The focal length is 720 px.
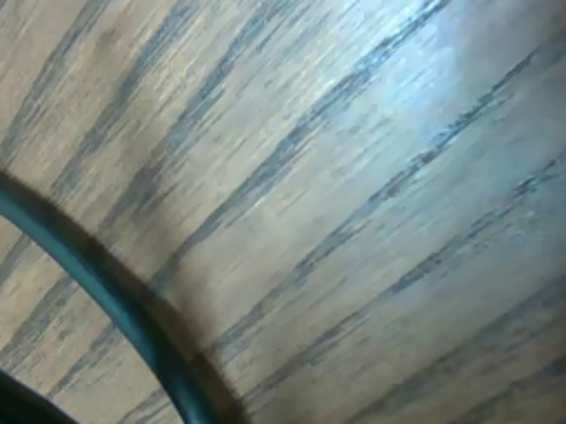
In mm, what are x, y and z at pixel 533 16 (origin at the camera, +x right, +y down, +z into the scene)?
(21, -16, 66)

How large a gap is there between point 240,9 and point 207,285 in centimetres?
3.1

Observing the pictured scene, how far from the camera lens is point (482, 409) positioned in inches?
2.91

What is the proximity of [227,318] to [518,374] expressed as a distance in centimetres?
3.2

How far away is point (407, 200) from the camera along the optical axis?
73mm

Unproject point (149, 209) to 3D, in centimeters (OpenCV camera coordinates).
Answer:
(-1.6, 0.0, 8.6)

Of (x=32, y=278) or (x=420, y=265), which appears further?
(x=32, y=278)

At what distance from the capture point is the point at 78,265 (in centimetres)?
9.0

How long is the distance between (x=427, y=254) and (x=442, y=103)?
0.047ft

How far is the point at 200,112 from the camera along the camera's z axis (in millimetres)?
80

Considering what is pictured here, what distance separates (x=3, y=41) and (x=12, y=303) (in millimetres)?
36

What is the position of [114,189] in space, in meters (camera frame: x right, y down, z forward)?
(-0.021, -0.003, 0.087)

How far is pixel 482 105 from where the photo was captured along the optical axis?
0.226 ft

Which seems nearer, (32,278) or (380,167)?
(380,167)

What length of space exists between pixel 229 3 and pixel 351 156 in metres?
0.020

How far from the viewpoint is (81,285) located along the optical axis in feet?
0.297

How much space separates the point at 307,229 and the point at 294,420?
0.075 feet

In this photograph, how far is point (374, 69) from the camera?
2.84 inches

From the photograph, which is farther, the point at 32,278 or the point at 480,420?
the point at 32,278

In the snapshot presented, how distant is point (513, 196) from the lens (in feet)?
0.227

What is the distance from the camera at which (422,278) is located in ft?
0.243
